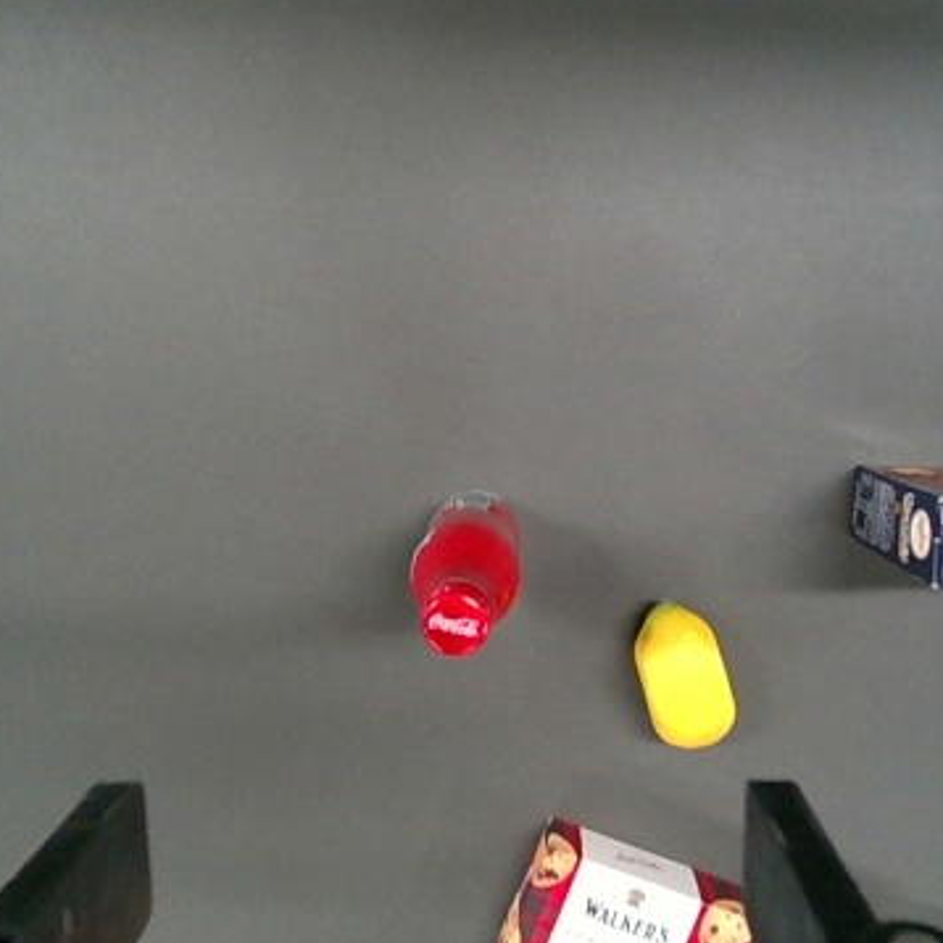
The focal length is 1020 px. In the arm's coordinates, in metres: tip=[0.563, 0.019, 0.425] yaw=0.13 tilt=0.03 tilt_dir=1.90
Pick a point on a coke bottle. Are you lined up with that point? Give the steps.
Coke bottle: pixel (467, 567)
Where the gripper would land: (492, 472)
Offset right in the image ≈ -0.008 m
Offset up in the image ≈ -0.026 m
Image right, in the arm's axes = (cos(yaw), sin(yaw)) = (cos(0.13), sin(0.13)) = (0.992, 0.130)
Image up, in the arm's axes = (-sin(yaw), cos(yaw)) = (-0.130, 0.992)
Move = offset right × image right + offset up × image up = -0.008 × (0.992, 0.130) + (-0.026) × (-0.130, 0.992) = (-0.005, -0.027) m
New position = tip + move = (0.563, 0.019) + (-0.005, -0.027) = (0.558, -0.008) m
Distance to move = √((-0.005)² + (-0.027)²) = 0.027 m
Lined up (within 0.02 m)? 0.027 ≥ 0.02, so no
